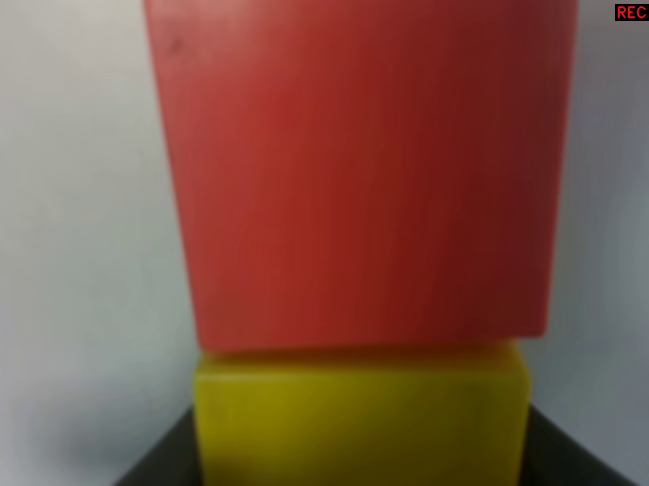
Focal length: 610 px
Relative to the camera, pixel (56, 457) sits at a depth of 8.8 centimeters.
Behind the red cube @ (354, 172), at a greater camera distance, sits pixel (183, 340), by 4.3 centimeters.
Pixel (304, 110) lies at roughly 6.9 centimeters from the camera.
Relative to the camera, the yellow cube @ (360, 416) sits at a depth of 8.3 centimeters.
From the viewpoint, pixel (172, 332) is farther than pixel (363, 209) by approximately 4.1 centimeters.
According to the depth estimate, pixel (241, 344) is 7.9 centimeters from the camera.
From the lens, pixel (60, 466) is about 8.7 centimeters away.
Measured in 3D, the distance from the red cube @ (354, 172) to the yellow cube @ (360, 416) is 3.3 centimeters.
